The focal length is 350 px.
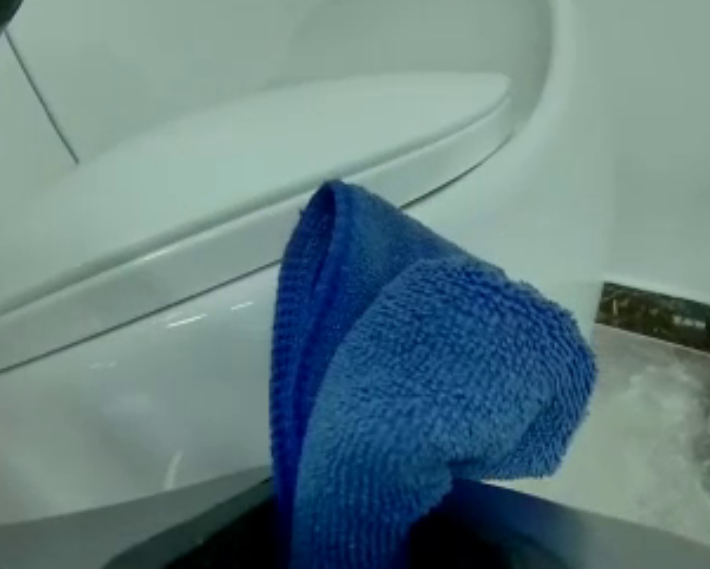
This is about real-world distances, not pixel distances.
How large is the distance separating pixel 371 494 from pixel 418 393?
0.079 feet

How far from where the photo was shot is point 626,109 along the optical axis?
0.473 m

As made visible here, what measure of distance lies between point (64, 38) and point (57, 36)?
0.016 meters

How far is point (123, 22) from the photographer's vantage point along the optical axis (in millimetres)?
591

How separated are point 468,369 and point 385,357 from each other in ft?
0.063

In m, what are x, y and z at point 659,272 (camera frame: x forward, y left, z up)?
(0.534, -0.549, 0.026)

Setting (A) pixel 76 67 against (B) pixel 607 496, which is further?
(A) pixel 76 67

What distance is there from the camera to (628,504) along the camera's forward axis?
0.343 m

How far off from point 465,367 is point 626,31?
0.663 metres

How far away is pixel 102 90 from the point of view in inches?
23.64

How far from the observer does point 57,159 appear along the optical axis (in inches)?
22.35

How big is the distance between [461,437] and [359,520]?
1.13 inches

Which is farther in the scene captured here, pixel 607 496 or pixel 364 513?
pixel 607 496

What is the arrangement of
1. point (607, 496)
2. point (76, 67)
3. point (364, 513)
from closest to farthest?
1. point (364, 513)
2. point (607, 496)
3. point (76, 67)

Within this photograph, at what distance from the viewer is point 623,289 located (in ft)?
1.897

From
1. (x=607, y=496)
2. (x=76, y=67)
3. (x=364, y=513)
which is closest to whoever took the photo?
(x=364, y=513)

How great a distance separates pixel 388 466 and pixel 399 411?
0.039ft

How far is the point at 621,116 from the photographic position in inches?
19.03

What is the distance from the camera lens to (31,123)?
0.518 meters

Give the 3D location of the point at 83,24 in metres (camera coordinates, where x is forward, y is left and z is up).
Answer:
(0.537, 0.556, 0.547)

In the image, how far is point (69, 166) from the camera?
586 millimetres

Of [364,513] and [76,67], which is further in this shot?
[76,67]

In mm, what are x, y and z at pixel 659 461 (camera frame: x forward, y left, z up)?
(371, -420, -238)
